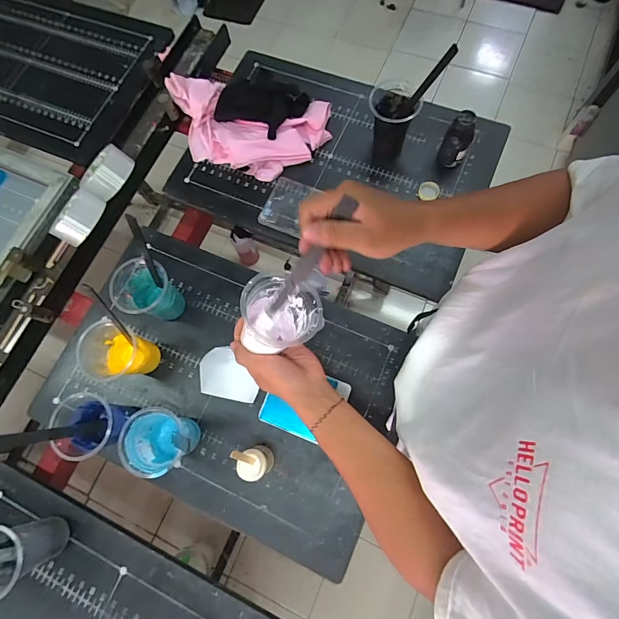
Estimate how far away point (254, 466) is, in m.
0.509
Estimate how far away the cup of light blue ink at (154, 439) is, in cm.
55.0
